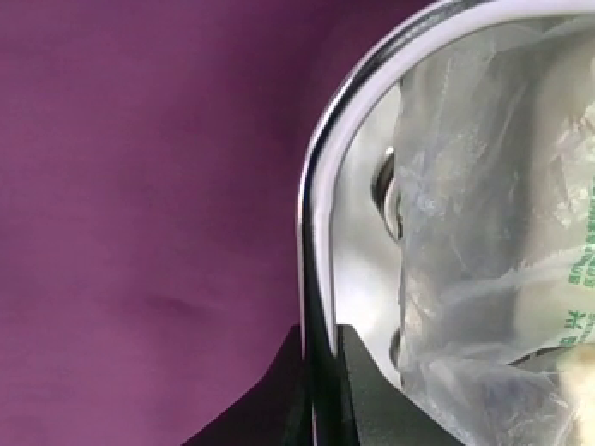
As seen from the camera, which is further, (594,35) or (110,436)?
(110,436)

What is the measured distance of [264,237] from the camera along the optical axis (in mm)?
161

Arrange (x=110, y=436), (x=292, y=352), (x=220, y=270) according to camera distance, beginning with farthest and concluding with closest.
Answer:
(x=110, y=436) > (x=220, y=270) > (x=292, y=352)

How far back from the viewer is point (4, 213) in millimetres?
147

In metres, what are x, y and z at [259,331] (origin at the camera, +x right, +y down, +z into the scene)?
(-0.010, 0.029, 0.176)

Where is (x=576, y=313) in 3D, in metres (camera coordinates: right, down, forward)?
(0.060, 0.019, 0.140)

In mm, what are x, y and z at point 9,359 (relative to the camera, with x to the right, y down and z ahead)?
(-71, 34, 165)

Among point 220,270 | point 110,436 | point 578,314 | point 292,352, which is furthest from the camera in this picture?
point 110,436

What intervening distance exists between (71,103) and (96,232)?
30 millimetres

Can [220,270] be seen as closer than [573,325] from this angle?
No

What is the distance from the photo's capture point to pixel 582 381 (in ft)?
0.46

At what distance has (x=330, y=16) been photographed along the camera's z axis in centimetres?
13.8

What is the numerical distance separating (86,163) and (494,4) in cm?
8.8

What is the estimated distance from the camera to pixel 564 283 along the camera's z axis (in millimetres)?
138

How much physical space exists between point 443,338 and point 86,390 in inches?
3.67

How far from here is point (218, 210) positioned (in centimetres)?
15.5

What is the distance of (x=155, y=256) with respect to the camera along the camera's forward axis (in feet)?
0.52

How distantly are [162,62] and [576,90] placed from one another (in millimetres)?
82

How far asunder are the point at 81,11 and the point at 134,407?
10.4 cm

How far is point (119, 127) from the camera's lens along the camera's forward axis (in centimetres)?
14.2

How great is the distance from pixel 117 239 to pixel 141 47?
4.5 centimetres

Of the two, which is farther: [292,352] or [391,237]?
[391,237]

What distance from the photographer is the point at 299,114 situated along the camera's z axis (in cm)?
14.7
